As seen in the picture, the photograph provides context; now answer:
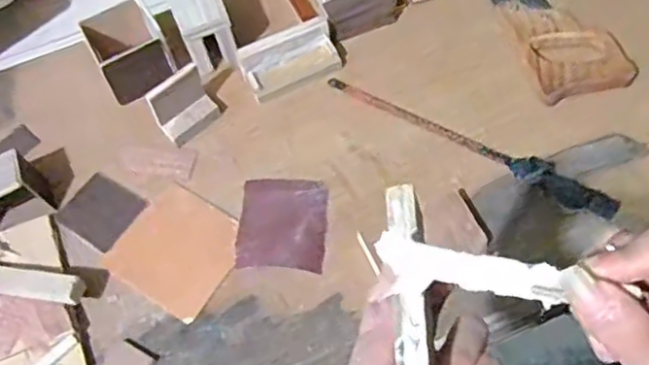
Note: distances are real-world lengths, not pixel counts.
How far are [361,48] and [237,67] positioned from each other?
14.1 cm

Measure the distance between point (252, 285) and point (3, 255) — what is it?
9.24 inches

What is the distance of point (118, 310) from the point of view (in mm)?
592

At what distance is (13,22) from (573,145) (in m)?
0.64

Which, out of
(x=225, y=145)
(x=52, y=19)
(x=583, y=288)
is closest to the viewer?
(x=583, y=288)

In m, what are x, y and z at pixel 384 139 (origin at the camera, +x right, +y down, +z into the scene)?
(0.062, -0.045, 0.671)

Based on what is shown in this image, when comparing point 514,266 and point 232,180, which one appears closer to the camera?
point 514,266

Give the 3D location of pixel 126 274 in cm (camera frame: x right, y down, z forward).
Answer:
(-18.6, 8.6, 61.2)

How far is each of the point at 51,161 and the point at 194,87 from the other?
0.17 metres

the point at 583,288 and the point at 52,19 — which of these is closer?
the point at 583,288

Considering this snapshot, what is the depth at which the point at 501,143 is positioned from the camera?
2.216ft

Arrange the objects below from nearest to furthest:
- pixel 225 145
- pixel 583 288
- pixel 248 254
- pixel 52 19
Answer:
pixel 583 288 → pixel 248 254 → pixel 225 145 → pixel 52 19

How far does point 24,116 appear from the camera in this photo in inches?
27.83

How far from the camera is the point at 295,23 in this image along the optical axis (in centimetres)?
75.9

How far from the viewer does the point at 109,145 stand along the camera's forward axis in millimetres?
686

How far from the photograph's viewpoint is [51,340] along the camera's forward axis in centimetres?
56.8

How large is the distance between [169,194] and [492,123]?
1.116ft

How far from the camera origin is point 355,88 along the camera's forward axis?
2.316ft

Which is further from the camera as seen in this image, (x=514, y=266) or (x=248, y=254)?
(x=248, y=254)

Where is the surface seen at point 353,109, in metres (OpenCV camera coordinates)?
(0.030, -0.078, 0.692)

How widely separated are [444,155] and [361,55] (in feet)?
0.51

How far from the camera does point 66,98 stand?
0.72 meters

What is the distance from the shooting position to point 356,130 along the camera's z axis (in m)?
0.68
